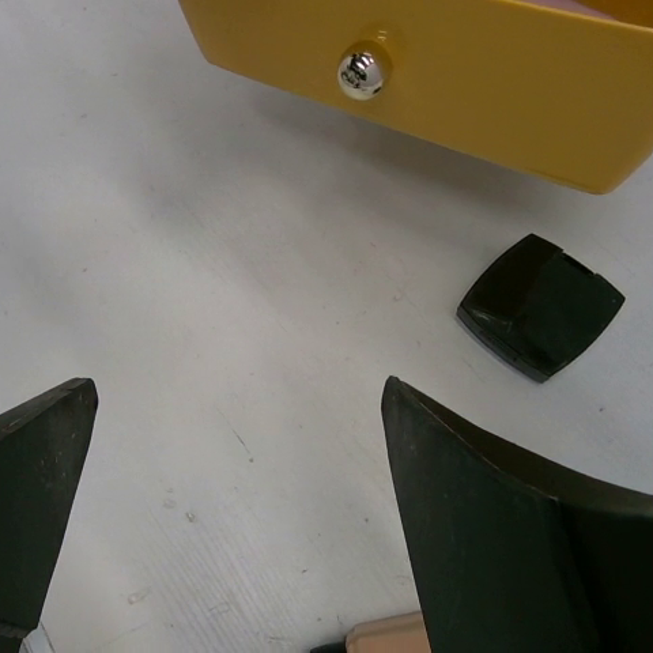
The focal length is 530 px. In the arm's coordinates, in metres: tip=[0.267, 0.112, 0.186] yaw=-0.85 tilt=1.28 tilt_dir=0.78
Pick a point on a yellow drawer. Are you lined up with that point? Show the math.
Yellow drawer: at (566, 98)
Spot straight below the gripper: (303, 475)
Offset right in the picture ≈ 0.117 m
Offset up in the picture ≈ 0.117 m
Picture right, in the arm's axes = (cos(yaw), sin(yaw)) = (cos(-0.85), sin(-0.85)) = (0.660, -0.751)
Picture up, in the arm's axes = (-sin(yaw), cos(yaw)) = (0.751, 0.660)
Move = offset right × picture right + offset up × picture up = 0.117 × (0.660, -0.751) + 0.117 × (0.751, 0.660) = (0.165, -0.011) m
New position = tip + move = (0.267, 0.112) + (0.165, -0.011) = (0.432, 0.101) m
Length of the move = √(0.165² + (-0.011)²) = 0.165 m
Lined up (within 0.02 m)? 0.165 ≥ 0.02, so no
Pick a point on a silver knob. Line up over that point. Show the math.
Silver knob: at (361, 74)
Spot straight below the gripper: (303, 475)
Offset right in the picture ≈ 0.042 m
Offset up in the picture ≈ 0.144 m
Picture right, in the arm's axes = (cos(yaw), sin(yaw)) = (cos(-0.85), sin(-0.85)) = (0.660, -0.751)
Picture up, in the arm's axes = (-sin(yaw), cos(yaw)) = (0.751, 0.660)
Move = offset right × picture right + offset up × picture up = 0.042 × (0.660, -0.751) + 0.144 × (0.751, 0.660) = (0.136, 0.063) m
New position = tip + move = (0.267, 0.112) + (0.136, 0.063) = (0.403, 0.175) m
Length of the move = √(0.136² + 0.063²) = 0.150 m
Lined up to begin with (within 0.02 m)? 0.150 ≥ 0.02, so no
